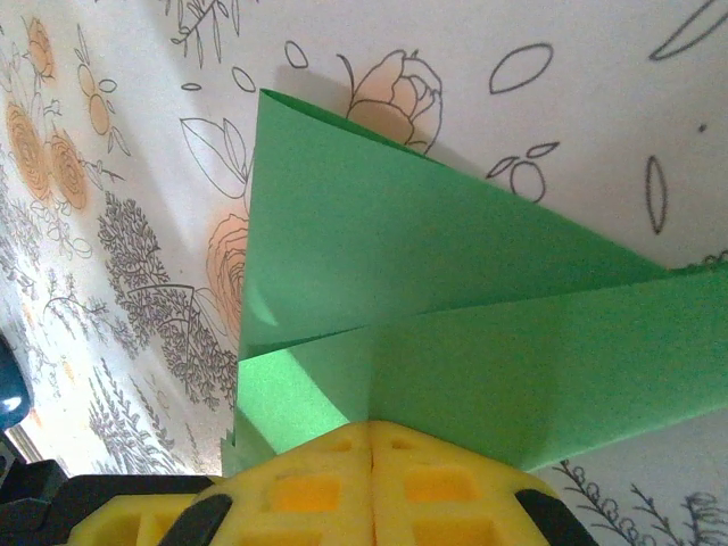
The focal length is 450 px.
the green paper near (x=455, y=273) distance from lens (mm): 68
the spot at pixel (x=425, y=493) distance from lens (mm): 72
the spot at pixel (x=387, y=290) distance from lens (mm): 77
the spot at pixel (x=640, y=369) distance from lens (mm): 55
